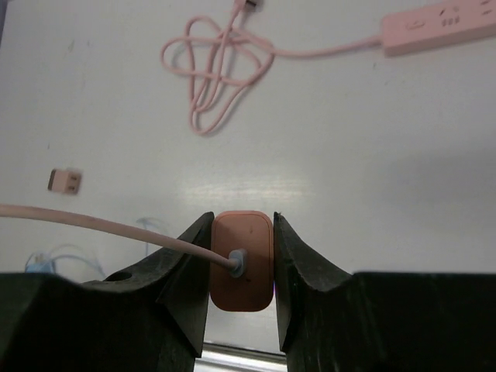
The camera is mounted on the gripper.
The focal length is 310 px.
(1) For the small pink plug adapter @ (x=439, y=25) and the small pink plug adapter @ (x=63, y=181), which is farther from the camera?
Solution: The small pink plug adapter @ (x=63, y=181).
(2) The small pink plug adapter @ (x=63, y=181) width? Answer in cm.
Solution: About 5.3 centimetres.
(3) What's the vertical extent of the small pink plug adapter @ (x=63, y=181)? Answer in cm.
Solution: About 2.8 centimetres.
